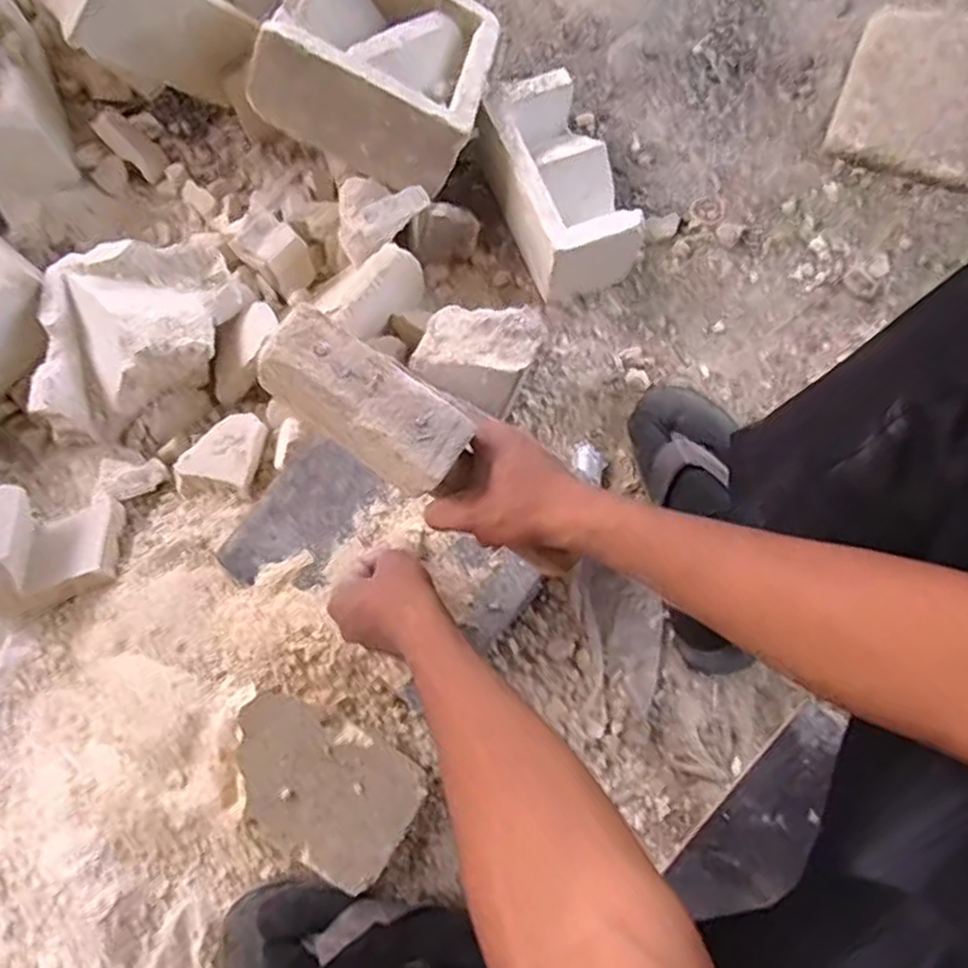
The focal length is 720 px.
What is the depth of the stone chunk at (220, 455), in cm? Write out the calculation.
Edge pixels: (174, 463), (260, 463)
Actual size ≈ 8.3 cm
Apparent size = 260 - 174 = 86 px
Distance from the camera = focal length · actual size / apparent size = 720 · 8.3 / 86 = 69.5 cm
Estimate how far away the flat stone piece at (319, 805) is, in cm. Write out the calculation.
Edge pixels: (238, 717), (412, 823)
Actual size ≈ 15.4 cm
Apparent size = √((412 - 238)² + (823 - 717)²) = 204 px
Distance from the camera = focal length · actual size / apparent size = 720 · 15.4 / 204 = 54.4 cm
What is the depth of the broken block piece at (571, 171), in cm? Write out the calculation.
Edge pixels: (512, 82), (606, 288)
Actual size ≈ 23.5 cm
Apparent size = √((606 - 512)² + (288 - 82)²) = 226 px
Distance from the camera = focal length · actual size / apparent size = 720 · 23.5 / 226 = 74.9 cm
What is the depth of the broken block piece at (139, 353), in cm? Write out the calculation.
Edge pixels: (40, 296), (253, 296)
Actual size ≈ 21.0 cm
Apparent size = 253 - 40 = 213 px
Distance from the camera = focal length · actual size / apparent size = 720 · 21.0 / 213 = 71.0 cm
